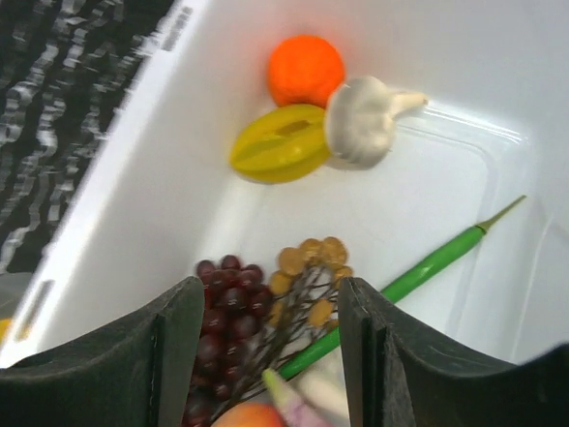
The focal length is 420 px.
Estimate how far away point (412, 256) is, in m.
0.365
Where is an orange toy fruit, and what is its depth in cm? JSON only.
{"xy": [305, 70], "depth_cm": 36.0}
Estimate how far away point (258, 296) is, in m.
0.335
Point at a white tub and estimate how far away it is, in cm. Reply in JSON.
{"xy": [553, 77], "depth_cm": 32.1}
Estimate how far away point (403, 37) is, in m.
0.348
